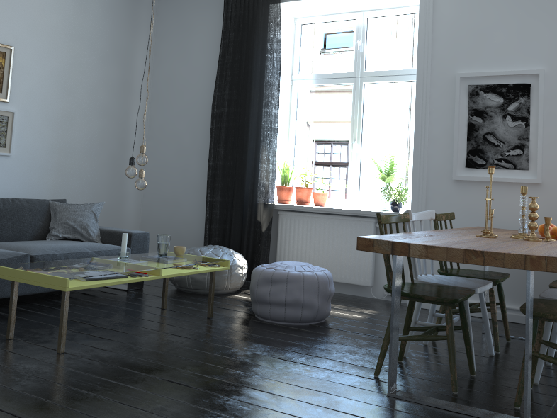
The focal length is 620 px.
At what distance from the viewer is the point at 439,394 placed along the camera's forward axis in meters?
3.04

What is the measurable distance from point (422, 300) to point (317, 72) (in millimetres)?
3695

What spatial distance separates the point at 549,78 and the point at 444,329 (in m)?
2.44

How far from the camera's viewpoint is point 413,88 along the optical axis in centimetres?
581

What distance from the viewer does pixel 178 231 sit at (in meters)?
6.69

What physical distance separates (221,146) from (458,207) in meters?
2.39

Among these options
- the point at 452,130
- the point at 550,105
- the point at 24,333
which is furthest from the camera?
the point at 452,130

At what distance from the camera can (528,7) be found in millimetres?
4796

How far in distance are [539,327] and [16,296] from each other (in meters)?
2.79

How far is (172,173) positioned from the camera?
6749mm

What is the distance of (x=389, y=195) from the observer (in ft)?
18.1

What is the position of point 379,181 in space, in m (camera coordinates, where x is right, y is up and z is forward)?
(0.97, 0.26, 6.01)

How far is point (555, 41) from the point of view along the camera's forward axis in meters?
4.69

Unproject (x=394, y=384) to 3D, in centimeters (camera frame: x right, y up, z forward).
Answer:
(54, -81, 302)

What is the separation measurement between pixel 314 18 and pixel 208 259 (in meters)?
4.27

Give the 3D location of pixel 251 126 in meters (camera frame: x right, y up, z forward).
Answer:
(-0.26, 0.80, 6.02)

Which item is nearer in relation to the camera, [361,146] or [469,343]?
[469,343]

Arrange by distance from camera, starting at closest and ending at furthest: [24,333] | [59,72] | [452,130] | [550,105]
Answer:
1. [24,333]
2. [550,105]
3. [452,130]
4. [59,72]

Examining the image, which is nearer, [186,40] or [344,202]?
[344,202]

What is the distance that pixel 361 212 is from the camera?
554cm

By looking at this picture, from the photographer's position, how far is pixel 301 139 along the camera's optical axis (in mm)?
6464

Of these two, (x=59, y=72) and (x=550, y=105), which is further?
(x=59, y=72)

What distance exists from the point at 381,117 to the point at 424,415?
12.1ft
